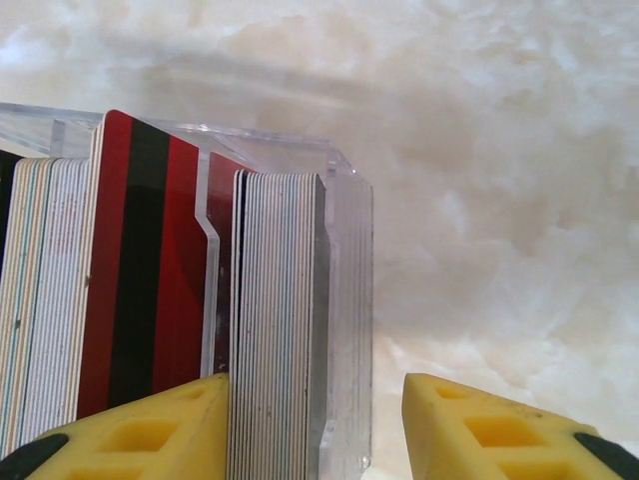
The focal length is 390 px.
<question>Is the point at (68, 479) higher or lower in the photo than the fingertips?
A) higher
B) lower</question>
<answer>B) lower</answer>
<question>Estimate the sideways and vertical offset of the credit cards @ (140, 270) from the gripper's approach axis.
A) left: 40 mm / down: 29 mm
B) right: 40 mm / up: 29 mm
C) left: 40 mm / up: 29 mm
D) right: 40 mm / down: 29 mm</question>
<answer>C) left: 40 mm / up: 29 mm</answer>
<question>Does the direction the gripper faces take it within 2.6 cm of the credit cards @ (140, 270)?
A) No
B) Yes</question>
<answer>A) No</answer>
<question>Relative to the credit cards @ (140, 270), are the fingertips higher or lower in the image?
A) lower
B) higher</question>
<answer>A) lower</answer>
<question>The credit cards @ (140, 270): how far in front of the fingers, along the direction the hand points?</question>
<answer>7 mm.</answer>
